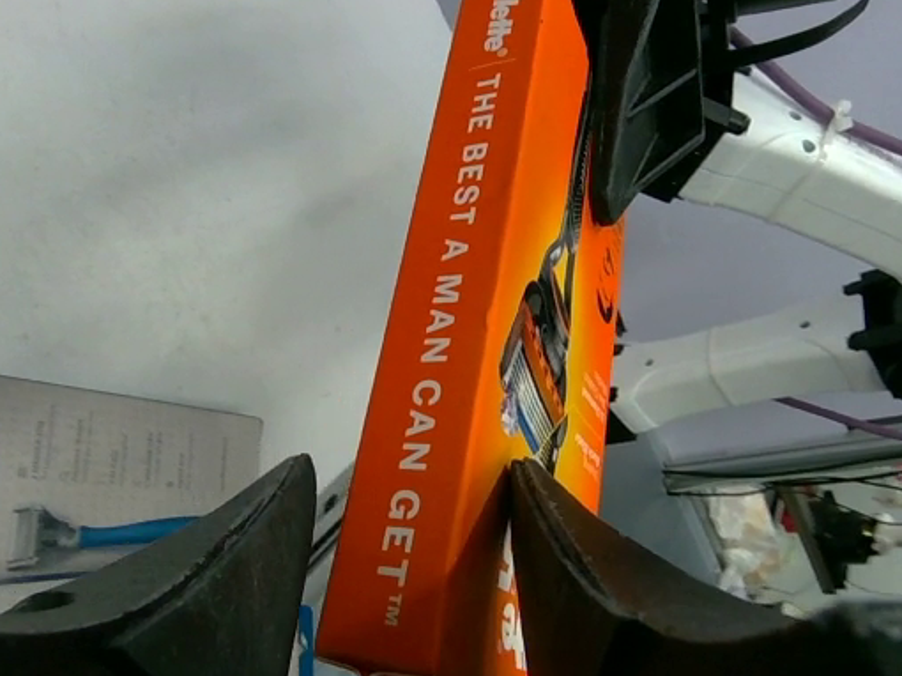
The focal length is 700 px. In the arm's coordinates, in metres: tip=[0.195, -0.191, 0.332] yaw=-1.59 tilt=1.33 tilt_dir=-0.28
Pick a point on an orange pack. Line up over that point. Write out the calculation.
Orange pack: at (497, 349)
Where the gripper would land: (7, 548)
Gap right in the image ≈ -0.004 m
Gap up in the image ≈ 0.019 m
Image right, in the arm's axes = (cos(yaw), sin(yaw)) = (cos(-1.59), sin(-1.59)) = (-0.019, -1.000)
Image up, in the arm's axes = (-sin(yaw), cos(yaw)) = (1.000, -0.019)
Move = gap right * image right + gap up * image up = -0.004 * (-0.019, -1.000) + 0.019 * (1.000, -0.019) = (0.019, 0.004) m
Goal = tip + move = (0.195, -0.191) + (0.019, 0.004) = (0.214, -0.187) m
Length of the move = sqrt(0.019^2 + 0.004^2) = 0.019 m
Already lined up (within 0.02 m)? 0.019 < 0.02, so yes
